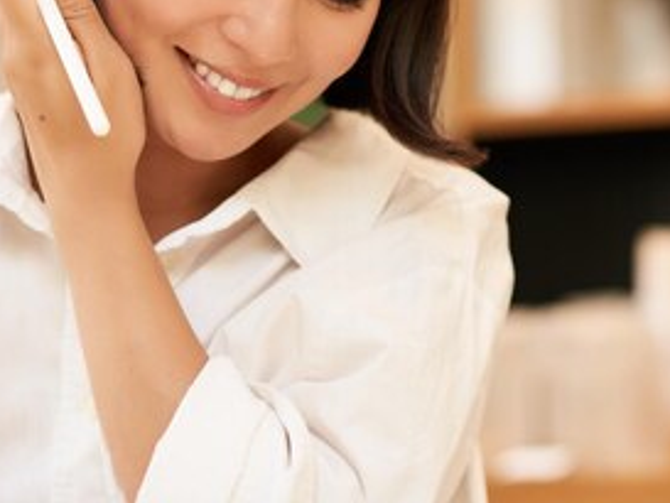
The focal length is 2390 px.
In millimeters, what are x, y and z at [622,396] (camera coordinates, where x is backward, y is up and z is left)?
(-3373, -204, -405)

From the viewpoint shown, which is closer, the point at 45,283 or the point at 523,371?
the point at 45,283

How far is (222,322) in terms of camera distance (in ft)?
4.38

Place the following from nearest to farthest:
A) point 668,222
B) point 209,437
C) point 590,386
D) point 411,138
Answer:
point 209,437 → point 411,138 → point 590,386 → point 668,222

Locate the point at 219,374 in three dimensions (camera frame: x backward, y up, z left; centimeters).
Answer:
(-118, -6, 6)

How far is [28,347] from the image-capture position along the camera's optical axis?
51.6 inches

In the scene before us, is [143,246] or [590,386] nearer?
[143,246]

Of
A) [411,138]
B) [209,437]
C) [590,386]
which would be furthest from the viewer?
[590,386]

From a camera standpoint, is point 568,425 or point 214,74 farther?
point 568,425

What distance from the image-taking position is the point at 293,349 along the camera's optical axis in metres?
1.28

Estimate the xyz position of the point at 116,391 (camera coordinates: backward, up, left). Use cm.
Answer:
(-117, -7, 11)

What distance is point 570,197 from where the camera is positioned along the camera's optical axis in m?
5.35

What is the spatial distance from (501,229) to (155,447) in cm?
30

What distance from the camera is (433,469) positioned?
124cm

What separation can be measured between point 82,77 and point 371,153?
25cm

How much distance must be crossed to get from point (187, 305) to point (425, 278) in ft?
0.47

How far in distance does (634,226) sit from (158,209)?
396 centimetres

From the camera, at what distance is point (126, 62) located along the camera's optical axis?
4.01ft

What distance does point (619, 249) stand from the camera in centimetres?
533

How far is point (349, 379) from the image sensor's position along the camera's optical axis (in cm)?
124

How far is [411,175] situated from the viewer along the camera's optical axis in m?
1.38

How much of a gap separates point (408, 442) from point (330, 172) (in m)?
0.19

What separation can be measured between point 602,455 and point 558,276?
2.00m
